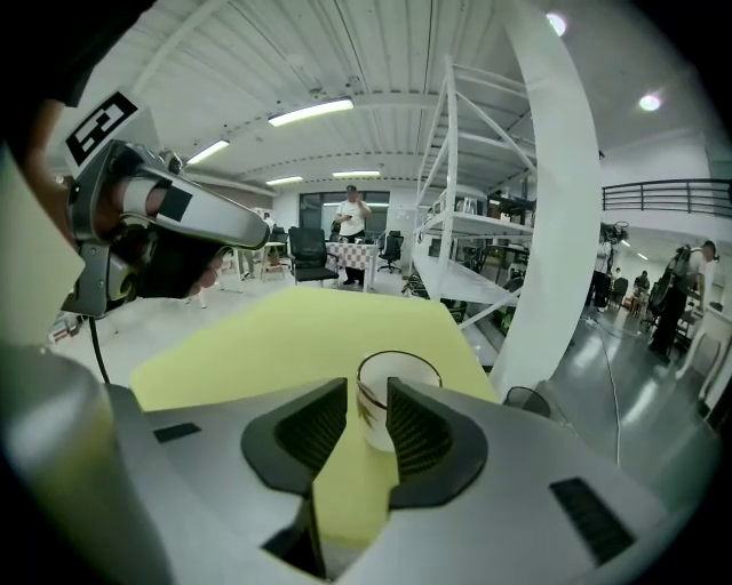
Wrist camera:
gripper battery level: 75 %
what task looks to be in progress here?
picking up or placing a cup
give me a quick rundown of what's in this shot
A gripper with black ridged fingers is at a white cup with a dark rim on a yellow tabletop, with a second handheld device on the left and people, chairs and a white rack in the large room behind.
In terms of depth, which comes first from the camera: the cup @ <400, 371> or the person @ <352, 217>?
cup
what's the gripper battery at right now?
The gripper battery is at 75 %.
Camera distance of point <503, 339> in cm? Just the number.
98
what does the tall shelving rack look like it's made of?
It looks like white-painted metal.
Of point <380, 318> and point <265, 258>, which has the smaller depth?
point <380, 318>
